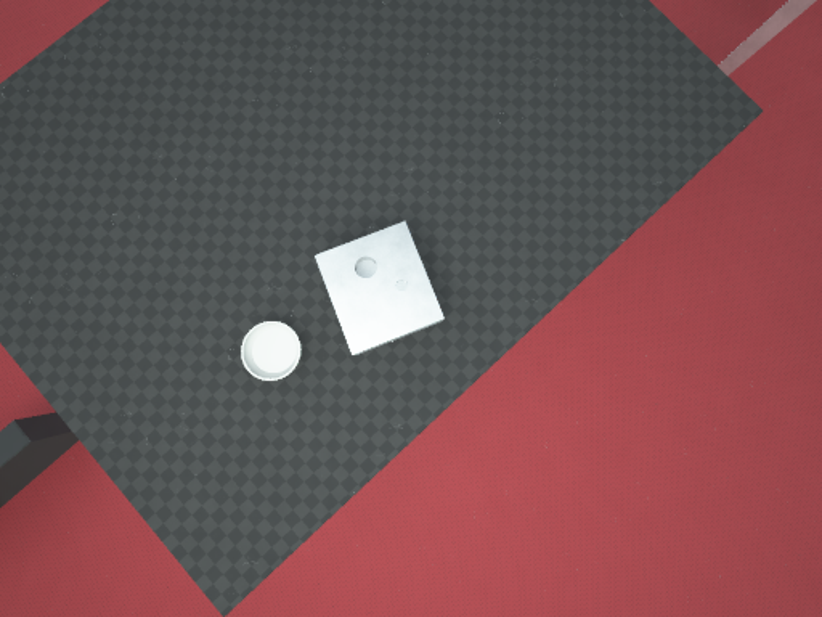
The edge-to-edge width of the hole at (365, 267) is 4 centimetres.
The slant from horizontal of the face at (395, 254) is 0°.
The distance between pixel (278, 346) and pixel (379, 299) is 20 centimetres.
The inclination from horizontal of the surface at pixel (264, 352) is 0°.
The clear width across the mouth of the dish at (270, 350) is 9 centimetres.
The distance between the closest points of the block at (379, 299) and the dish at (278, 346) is 8 centimetres.
